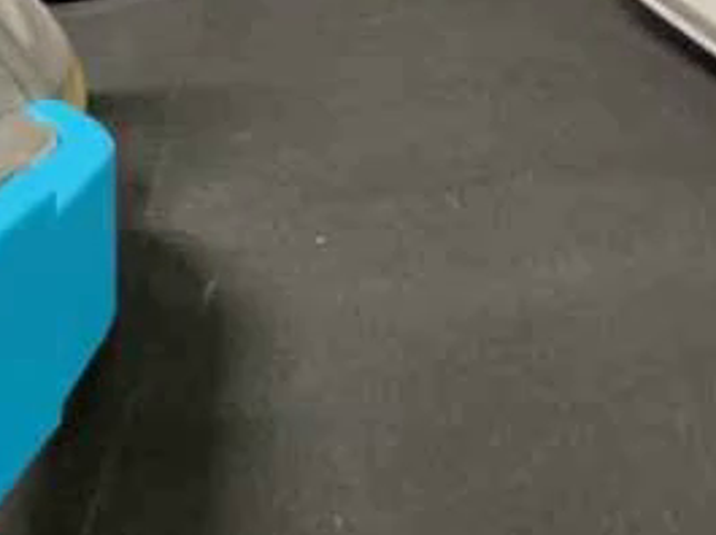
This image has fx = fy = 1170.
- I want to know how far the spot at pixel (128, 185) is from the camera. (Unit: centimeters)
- 20.7 centimeters.
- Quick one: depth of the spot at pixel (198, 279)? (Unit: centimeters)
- 18.6 centimeters.
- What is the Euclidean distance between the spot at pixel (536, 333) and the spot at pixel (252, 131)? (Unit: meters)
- 0.074 meters.
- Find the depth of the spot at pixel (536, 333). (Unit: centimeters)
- 17.2 centimeters.
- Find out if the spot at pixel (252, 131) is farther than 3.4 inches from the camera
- Yes.
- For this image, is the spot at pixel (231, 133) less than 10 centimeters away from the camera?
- No.
